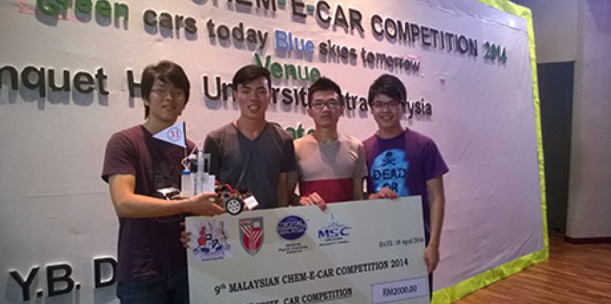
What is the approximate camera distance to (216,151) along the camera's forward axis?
1809 millimetres

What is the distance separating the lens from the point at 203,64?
2.12 meters

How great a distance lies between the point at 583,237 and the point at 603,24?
2.34 metres

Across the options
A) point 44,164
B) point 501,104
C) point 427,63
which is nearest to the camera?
point 44,164

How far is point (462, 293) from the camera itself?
3346 mm

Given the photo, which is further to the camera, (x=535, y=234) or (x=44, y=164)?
(x=535, y=234)

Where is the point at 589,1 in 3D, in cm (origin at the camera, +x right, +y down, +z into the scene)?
(303, -160, 469)

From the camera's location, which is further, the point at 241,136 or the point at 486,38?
the point at 486,38

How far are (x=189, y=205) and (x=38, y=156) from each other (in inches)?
25.9

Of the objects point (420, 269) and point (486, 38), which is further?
point (486, 38)

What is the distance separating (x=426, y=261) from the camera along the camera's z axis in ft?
6.52

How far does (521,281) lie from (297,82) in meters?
2.68

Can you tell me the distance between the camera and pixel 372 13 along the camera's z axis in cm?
282

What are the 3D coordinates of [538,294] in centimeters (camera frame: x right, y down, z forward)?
(179, 110, 338)

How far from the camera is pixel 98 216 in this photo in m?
1.87

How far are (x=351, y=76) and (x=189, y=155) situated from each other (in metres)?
1.29

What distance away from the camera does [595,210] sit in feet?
16.0

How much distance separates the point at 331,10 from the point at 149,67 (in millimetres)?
1216

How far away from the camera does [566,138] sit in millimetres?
5438

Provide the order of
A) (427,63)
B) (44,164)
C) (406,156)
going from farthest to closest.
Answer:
(427,63) > (406,156) > (44,164)

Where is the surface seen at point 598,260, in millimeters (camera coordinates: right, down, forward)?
(2830, 1050, 4242)

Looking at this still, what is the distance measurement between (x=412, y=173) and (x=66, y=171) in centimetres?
155

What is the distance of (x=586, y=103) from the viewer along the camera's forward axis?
15.6ft
